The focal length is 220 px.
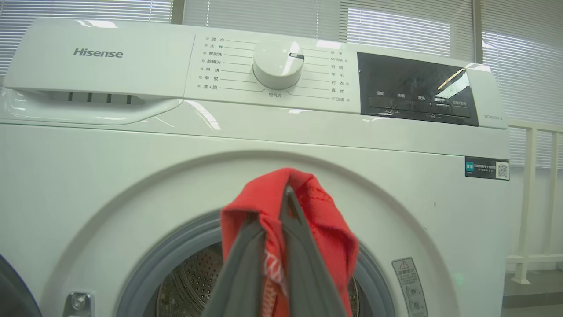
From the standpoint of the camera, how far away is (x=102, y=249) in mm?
227

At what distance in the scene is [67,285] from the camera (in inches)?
8.90

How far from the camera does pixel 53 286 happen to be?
22.3cm
